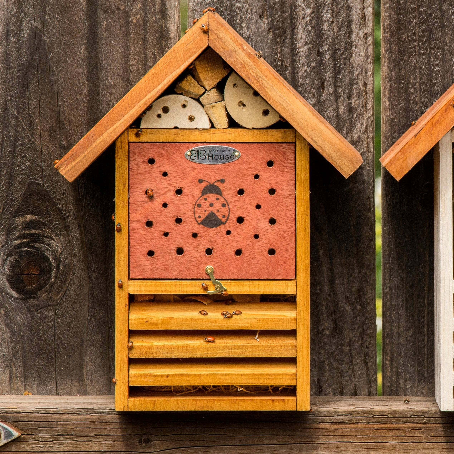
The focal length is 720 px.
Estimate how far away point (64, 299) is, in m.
0.619
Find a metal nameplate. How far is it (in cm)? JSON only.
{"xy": [212, 154], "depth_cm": 54.9}
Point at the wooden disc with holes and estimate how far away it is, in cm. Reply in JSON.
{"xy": [175, 113], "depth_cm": 54.9}
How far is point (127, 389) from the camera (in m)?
0.557
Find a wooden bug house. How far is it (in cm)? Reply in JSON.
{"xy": [213, 228], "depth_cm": 55.0}
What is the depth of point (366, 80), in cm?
61.3
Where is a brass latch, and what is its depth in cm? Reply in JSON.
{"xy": [215, 283], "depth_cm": 54.8}
